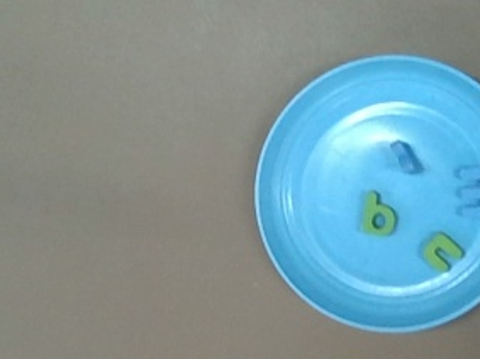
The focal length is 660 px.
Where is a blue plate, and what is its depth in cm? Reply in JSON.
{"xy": [394, 173], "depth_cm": 48.9}
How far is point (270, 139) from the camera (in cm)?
48.8
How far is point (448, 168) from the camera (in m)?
0.48
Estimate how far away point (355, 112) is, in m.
0.49
